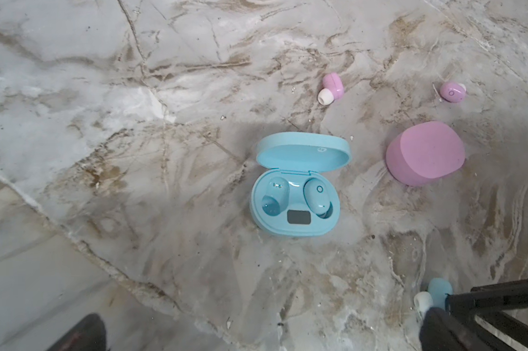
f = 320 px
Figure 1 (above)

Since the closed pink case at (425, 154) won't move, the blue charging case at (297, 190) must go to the right in the image to meet it.
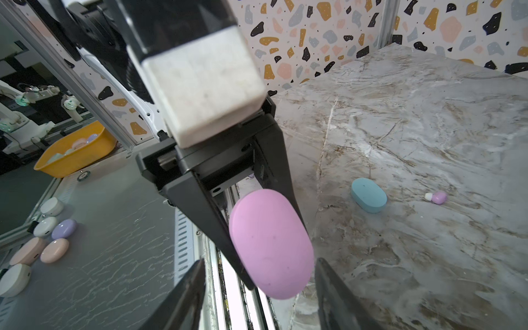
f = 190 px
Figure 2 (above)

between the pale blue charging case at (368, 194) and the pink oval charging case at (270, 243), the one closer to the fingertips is the pink oval charging case.
